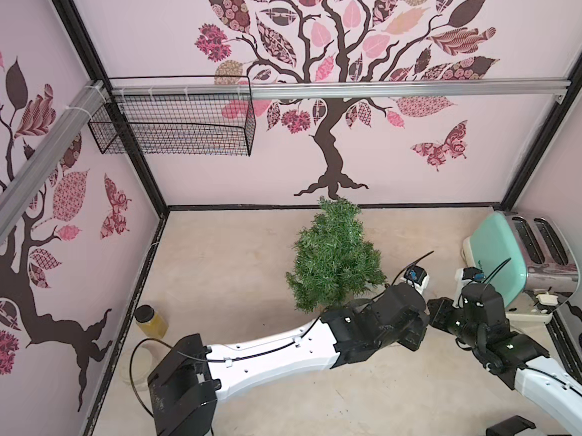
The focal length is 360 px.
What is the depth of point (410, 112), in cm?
103.9
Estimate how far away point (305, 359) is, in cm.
50.0
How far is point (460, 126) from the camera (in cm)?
108.1
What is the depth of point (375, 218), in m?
1.226
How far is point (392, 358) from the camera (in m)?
0.892
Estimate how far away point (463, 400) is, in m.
0.842
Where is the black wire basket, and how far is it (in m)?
(230, 127), 0.839 m
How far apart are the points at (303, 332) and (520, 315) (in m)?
0.706
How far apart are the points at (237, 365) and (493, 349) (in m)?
0.418
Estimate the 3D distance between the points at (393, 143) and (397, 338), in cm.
67.9
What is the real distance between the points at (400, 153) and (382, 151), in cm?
5.9
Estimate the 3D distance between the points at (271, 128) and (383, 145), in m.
0.347
